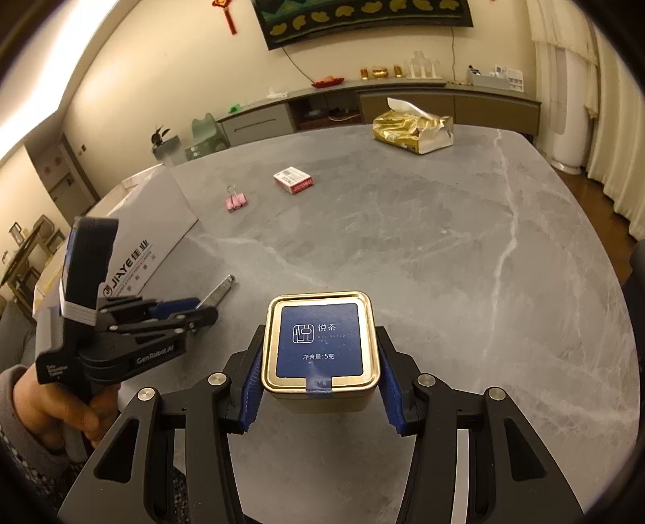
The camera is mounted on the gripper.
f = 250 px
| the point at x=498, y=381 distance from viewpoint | 5.1 in |
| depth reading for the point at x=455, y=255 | 8.3 in |
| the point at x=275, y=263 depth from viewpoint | 10.5 in |
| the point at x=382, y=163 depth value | 14.4 in |
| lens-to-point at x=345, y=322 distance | 4.1 in |
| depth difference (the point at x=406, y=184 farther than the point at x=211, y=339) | 3.6 in |
